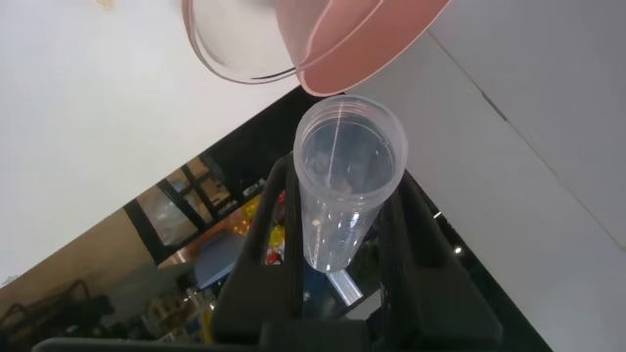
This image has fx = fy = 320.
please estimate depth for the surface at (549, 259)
about 48 cm
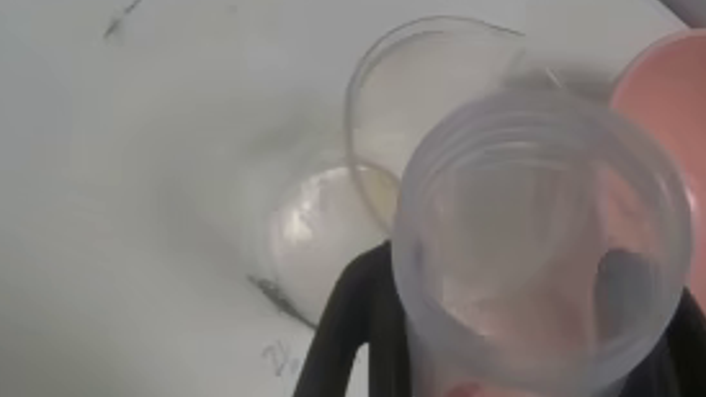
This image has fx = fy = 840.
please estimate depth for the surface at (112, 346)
about 29 cm
